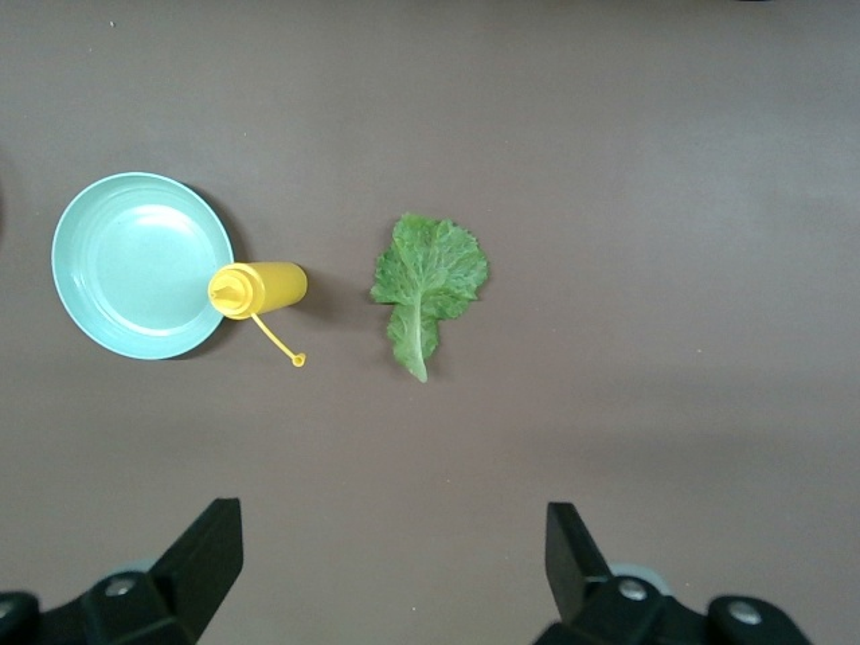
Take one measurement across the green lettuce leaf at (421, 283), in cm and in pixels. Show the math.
Real size ≈ 13.9 cm
Opposite edges: (389, 336), (458, 225)
Apparent size = √((458 − 389)² + (336 − 225)²) = 131 px
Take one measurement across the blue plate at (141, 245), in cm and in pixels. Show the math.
Real size ≈ 19.8 cm
Opposite edges: (124, 354), (157, 174)
Apparent size = √((157 − 124)² + (354 − 174)²) = 183 px
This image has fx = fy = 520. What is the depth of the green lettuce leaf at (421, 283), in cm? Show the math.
Depth = focal length × real size ÷ apparent size = 520 × 13.9 ÷ 131 = 55.2 cm
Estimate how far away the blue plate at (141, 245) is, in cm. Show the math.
Depth = focal length × real size ÷ apparent size = 520 × 19.8 ÷ 183 = 56.3 cm
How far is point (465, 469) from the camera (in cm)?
59.7
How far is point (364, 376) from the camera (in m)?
0.59
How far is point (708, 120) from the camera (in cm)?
53.5
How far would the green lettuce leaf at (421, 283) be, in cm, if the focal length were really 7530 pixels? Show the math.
Depth = focal length × real size ÷ apparent size = 7530 × 13.9 ÷ 131 = 799.0 cm
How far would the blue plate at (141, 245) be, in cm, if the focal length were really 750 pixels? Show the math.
Depth = focal length × real size ÷ apparent size = 750 × 19.8 ÷ 183 = 81.1 cm
